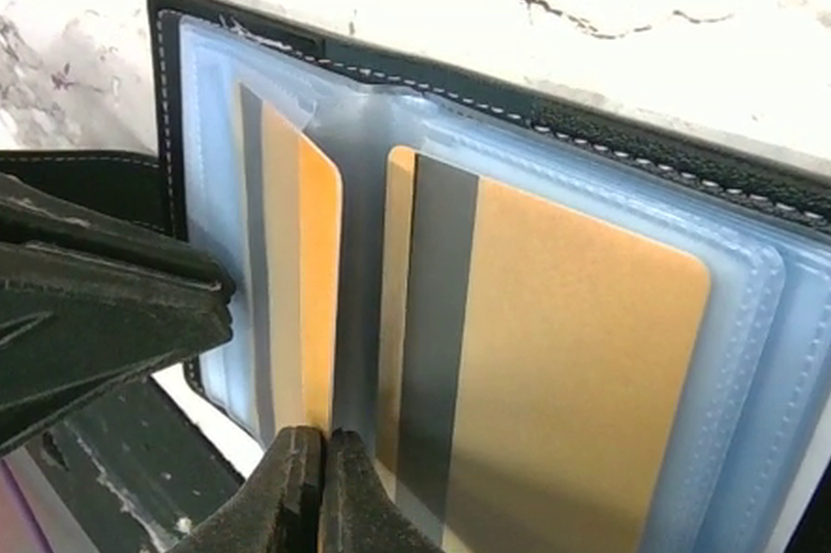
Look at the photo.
Query: How far does the hand need to go straight ahead to be even with the card holder at (353, 94)? No need to be exact.
Result: About 0.03 m along the axis.
Query: Am I, at my fingertips, closer than 0.1 m to the gold credit card at (541, 315)?
Result: yes
Query: Is the gripper's aim off the card holder at (353, 94) by no more than 0.02 m?
Result: no
